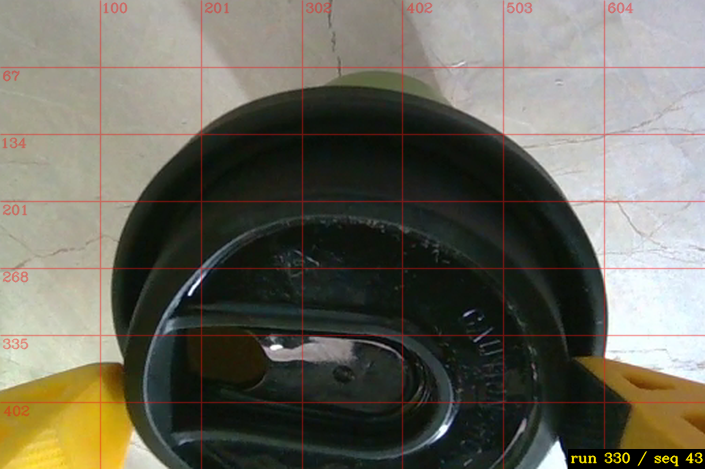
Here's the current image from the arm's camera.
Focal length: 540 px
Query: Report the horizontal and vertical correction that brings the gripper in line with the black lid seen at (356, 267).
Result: right 2 mm, then up 25 mm
